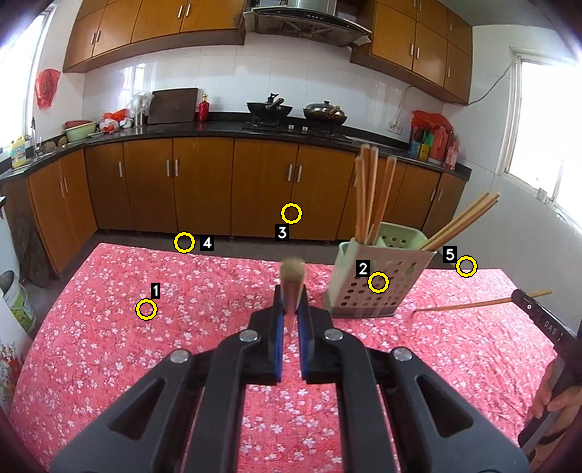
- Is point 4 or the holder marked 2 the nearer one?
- I'd say the holder marked 2.
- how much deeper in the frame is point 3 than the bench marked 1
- Around 1.24 m deeper.
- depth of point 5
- 1.55 m, roughly.
